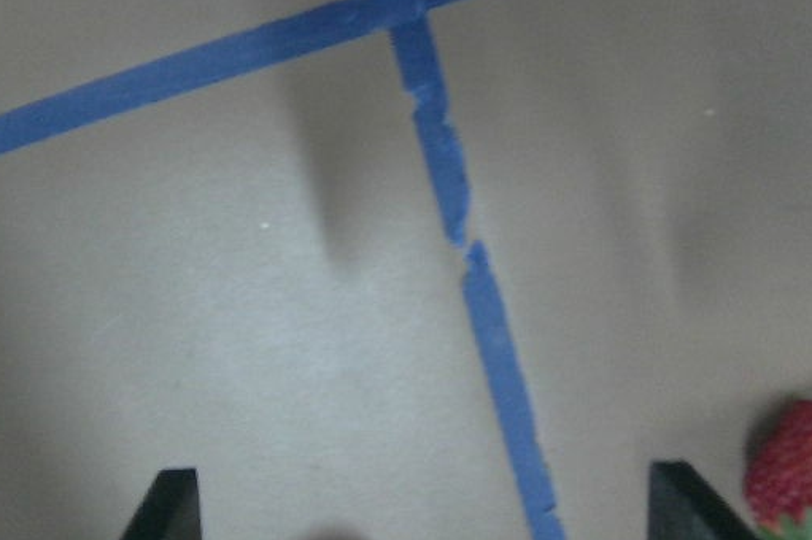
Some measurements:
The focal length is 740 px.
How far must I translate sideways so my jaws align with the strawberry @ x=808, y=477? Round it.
4 inches to the right

